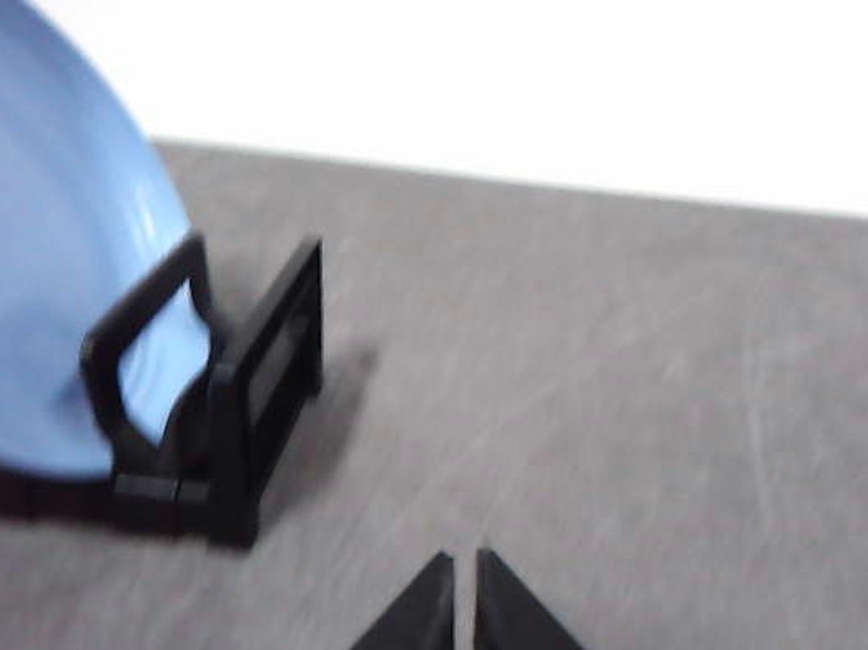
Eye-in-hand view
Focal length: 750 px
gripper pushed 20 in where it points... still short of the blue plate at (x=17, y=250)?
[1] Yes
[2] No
2
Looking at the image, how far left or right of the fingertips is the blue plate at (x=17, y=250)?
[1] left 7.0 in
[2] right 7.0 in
1
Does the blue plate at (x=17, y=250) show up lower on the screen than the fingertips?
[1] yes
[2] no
2
